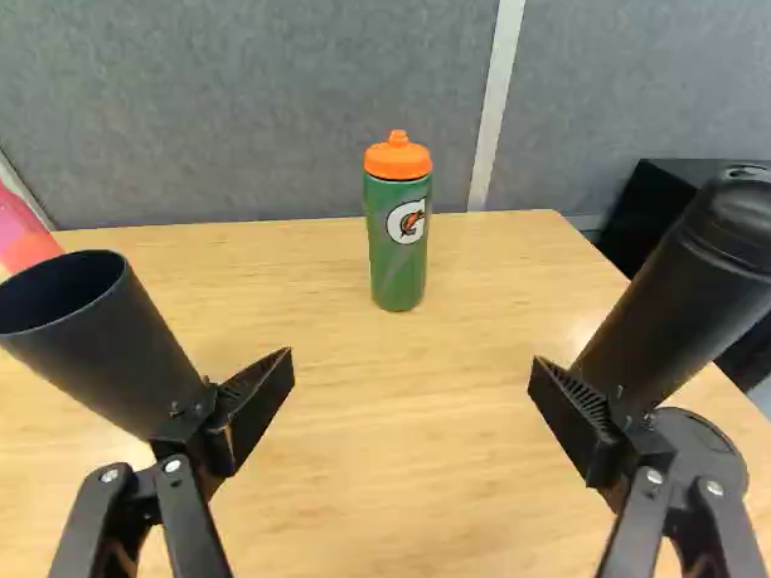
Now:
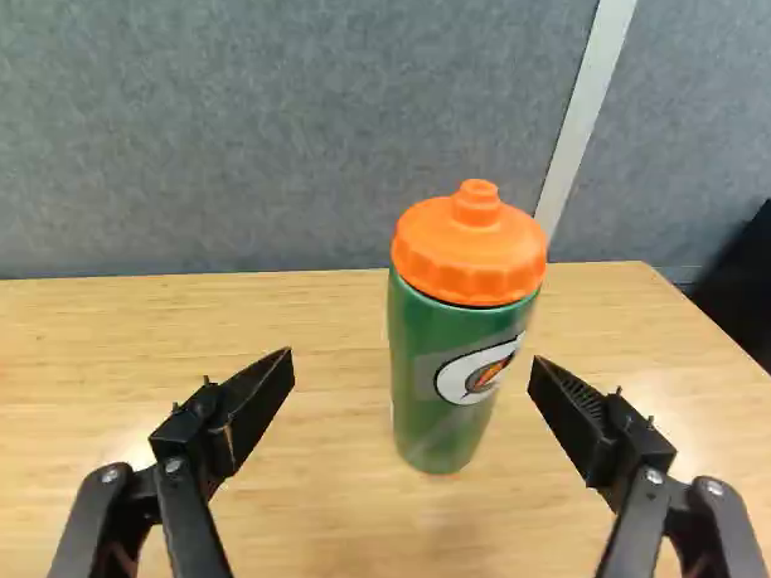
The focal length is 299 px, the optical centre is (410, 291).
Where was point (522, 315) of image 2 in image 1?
[420, 188]
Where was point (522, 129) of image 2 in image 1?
[455, 113]
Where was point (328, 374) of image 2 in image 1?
[331, 272]
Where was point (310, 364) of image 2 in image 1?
[319, 268]
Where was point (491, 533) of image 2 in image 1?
[427, 333]
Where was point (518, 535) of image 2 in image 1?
[441, 333]
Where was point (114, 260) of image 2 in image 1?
[166, 214]
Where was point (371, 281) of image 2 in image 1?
[356, 224]
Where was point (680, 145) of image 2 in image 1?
[568, 122]
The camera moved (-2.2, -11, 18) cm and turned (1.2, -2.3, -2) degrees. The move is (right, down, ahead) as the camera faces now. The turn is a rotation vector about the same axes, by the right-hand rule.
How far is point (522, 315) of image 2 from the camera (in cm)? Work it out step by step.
In image 1: (420, 188)
Lens distortion: small
Without the rotation = (420, 188) rotated by (-1.2, 2.3, 2) degrees = (435, 195)
Disparity in y = 195 - 315 = -120 px
Pixels from centre = 195 - 291 = -96 px
Depth = (focal length * move down - pixels from centre * move ahead) / disparity = (299 * (-11) - (-96) * 18) / (-120) = (-3289 - (-1728)) / (-120) = -1561 / (-120) = 13.0 cm
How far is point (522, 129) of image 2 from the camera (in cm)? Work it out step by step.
In image 1: (455, 113)
Lens distortion: small
Without the rotation = (455, 113) rotated by (-1.2, 2.3, 2) degrees = (473, 122)
Disparity in x = 473 - 522 = -49 px
Pixels from centre = 473 - 410 = 63 px
Depth = (focal length * move right - pixels from centre * move ahead) / disparity = (299 * (-2.2) - 63 * 18) / (-49) = (-657.8 - 1134) / (-49) = -1791.8 / (-49) = 36.6 cm
